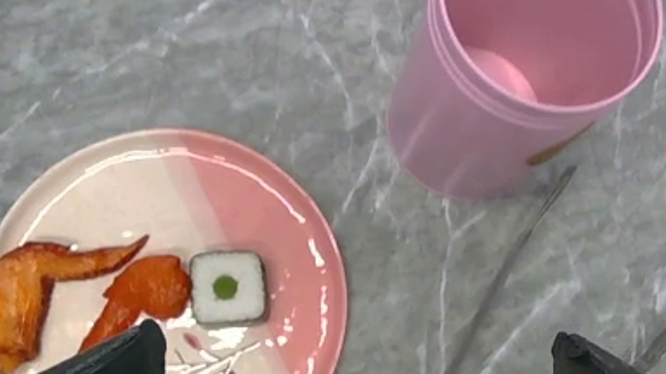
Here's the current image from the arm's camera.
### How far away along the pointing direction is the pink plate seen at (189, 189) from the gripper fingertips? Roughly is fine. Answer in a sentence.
The remaining forward travel before the fingers are even with the pink plate seen at (189, 189) is 21 centimeters.

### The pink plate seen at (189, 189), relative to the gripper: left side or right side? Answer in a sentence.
To line up with the pink plate seen at (189, 189), the gripper must shift left.

